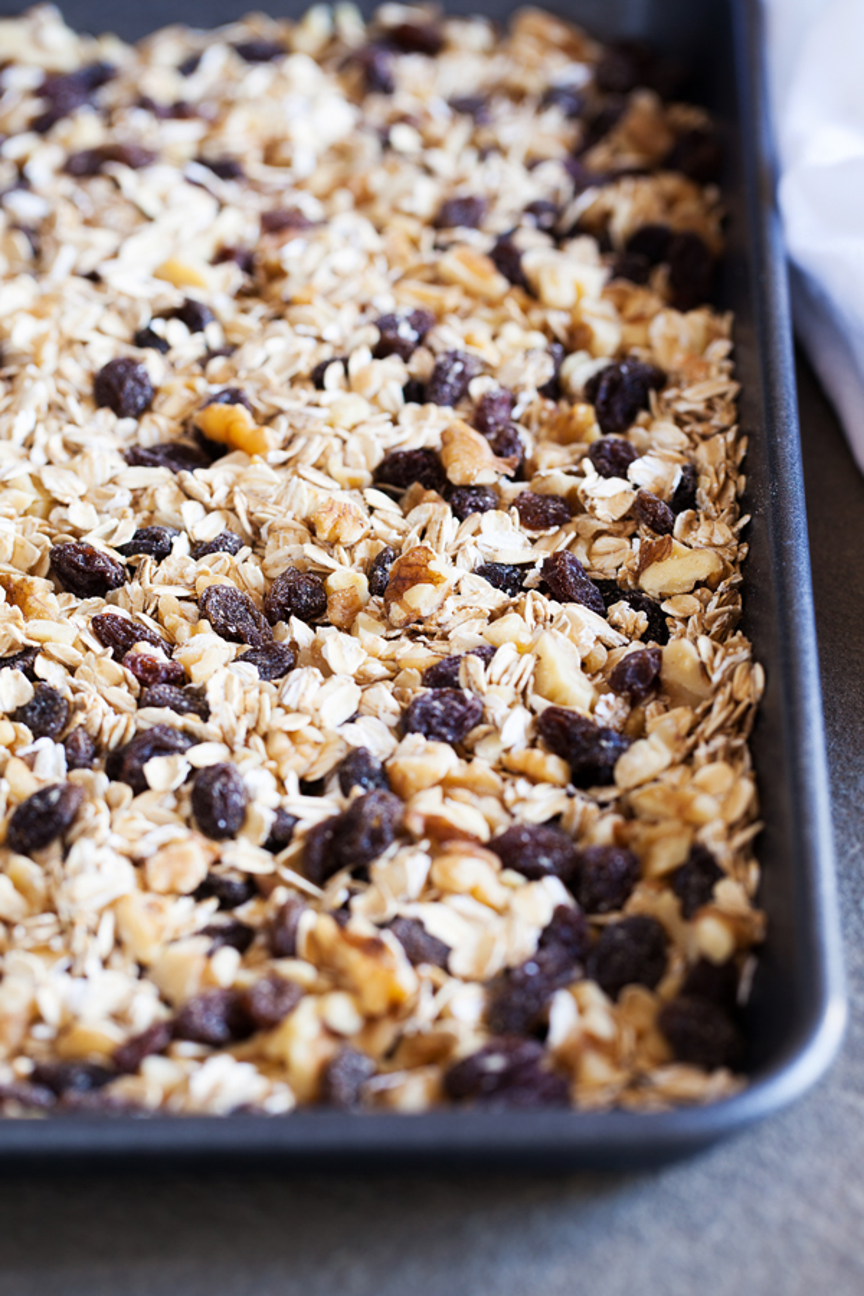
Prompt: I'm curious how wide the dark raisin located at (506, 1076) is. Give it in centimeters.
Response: 0.9 cm

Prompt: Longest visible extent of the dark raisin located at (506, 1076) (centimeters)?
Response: 1.5 cm

